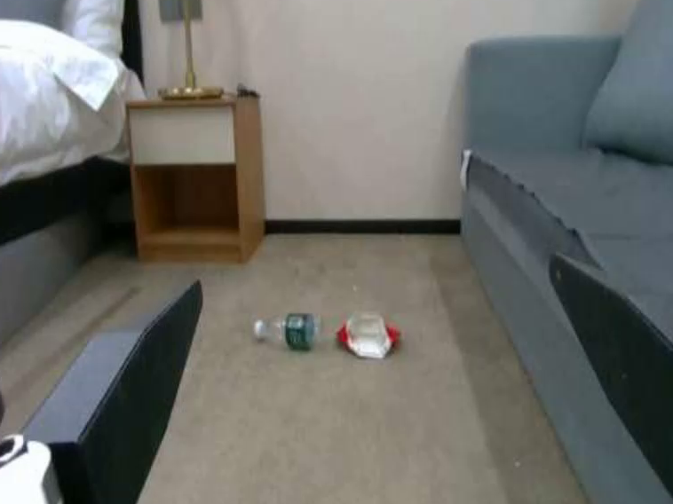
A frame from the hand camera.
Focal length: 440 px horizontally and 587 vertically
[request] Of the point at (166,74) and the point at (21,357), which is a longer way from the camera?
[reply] The point at (166,74).
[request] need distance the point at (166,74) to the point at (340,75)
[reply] 0.72 metres.
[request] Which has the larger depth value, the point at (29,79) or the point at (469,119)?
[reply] The point at (469,119).
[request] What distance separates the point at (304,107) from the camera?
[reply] 1.78 metres.
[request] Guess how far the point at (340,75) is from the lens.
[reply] 1.74 metres.
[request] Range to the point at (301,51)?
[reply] 1.73 metres.
